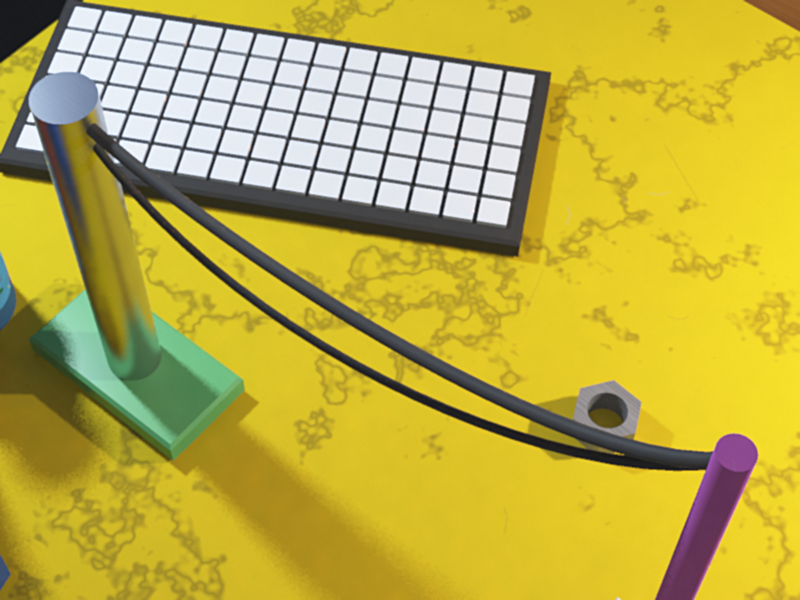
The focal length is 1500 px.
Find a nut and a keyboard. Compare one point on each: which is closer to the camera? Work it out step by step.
Nut: at (611, 401), depth ≈ 77.5 cm
Keyboard: at (305, 125), depth ≈ 86.4 cm
Comparison: 77.5 < 86.4
Closer to the camera: nut
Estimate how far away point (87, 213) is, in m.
0.65
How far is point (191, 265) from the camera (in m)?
0.83
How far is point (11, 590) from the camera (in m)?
0.72
